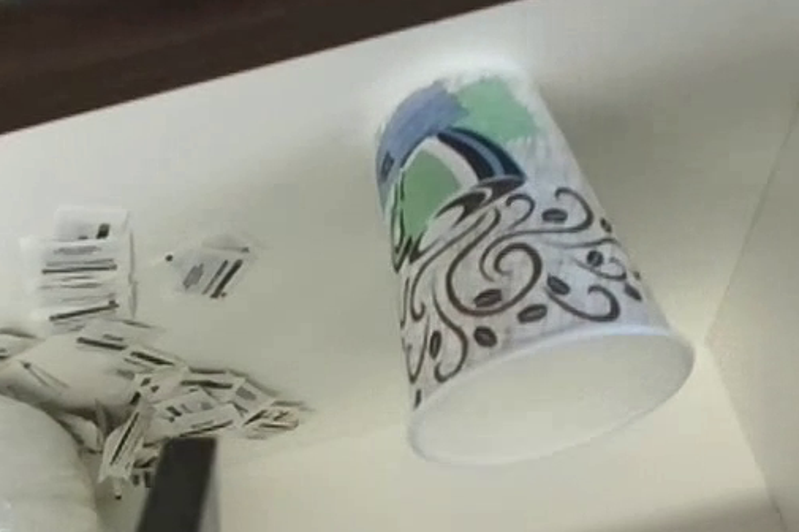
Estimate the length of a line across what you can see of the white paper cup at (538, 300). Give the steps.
Actual span ≈ 12.3 cm
Endpoints: (510, 75), (558, 449)
Apparent span = sqrt((558 - 510)^2 + (449 - 75)^2) = 377 px
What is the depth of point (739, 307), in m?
0.569
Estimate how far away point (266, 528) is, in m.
0.621
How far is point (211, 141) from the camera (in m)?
0.387
